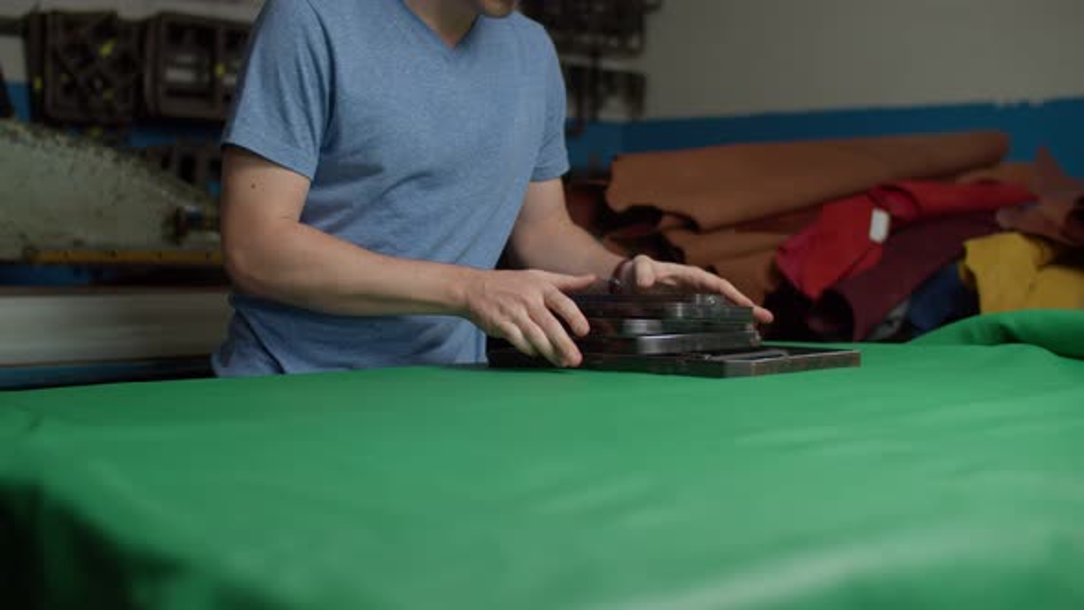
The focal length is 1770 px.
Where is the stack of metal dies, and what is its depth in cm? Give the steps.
Pixel: (680, 338)
Edge pixels: (493, 342), (857, 353)
Size in pixels = sqrt((857 - 493)**2 + (353 - 342)**2) = 364 px
Physical size ~ 39.0 cm
Depth = focal length * physical size / size in pixels = 1770 * 39.0 / 364 = 189.6 cm
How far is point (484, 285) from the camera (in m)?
1.846
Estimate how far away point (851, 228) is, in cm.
281.1
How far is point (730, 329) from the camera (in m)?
1.949
